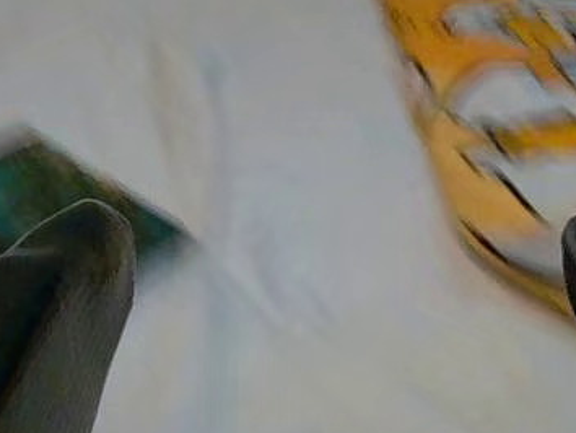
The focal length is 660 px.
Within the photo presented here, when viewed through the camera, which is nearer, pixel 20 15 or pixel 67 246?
pixel 67 246

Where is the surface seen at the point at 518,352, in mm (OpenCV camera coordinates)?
(109, 64, 312)

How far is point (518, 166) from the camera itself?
0.420 metres

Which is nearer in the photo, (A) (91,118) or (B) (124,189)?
(B) (124,189)

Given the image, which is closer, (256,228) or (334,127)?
(256,228)

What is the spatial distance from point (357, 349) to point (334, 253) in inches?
2.64

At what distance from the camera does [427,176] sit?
43.1 cm

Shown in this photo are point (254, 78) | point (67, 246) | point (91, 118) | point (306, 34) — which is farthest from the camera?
point (306, 34)

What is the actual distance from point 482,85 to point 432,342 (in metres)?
0.296

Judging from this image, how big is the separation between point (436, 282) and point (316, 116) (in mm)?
192

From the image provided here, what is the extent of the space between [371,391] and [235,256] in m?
0.102

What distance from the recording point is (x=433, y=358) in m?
0.306

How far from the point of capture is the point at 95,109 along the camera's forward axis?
1.535ft

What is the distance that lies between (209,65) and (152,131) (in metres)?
0.127

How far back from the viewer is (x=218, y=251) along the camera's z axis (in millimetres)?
351

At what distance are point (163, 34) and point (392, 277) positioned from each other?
14.43 inches

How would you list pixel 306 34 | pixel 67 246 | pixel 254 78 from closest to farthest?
pixel 67 246 → pixel 254 78 → pixel 306 34

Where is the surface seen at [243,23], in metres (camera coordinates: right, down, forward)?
(-0.045, -0.193, 0.649)

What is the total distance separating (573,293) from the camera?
10.3 centimetres

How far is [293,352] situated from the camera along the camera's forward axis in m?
0.302

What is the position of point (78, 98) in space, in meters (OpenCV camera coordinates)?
(-0.153, -0.086, 0.480)

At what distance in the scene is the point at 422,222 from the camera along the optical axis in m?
0.387

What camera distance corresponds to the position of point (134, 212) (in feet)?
1.191
